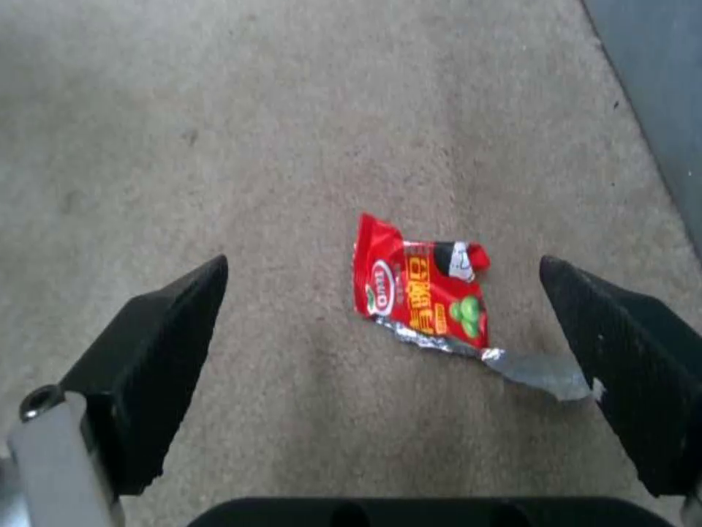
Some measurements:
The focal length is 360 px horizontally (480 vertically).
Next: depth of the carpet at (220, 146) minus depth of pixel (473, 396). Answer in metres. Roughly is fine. about 0.05 m
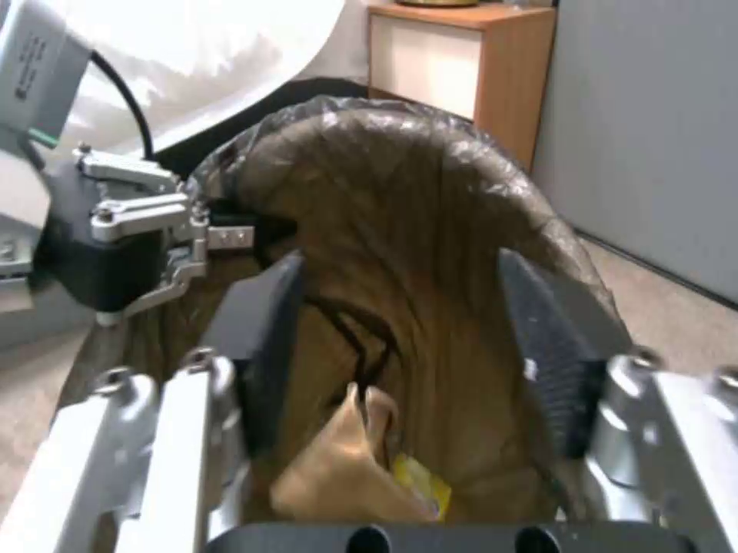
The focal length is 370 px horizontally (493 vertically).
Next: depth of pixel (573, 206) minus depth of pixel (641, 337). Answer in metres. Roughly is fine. about 0.31 m
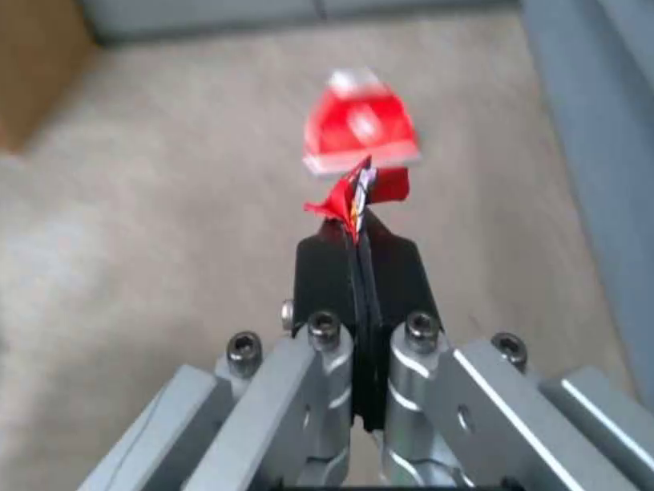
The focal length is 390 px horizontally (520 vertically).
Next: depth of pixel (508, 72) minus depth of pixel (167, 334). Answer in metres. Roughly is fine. about 0.22 m
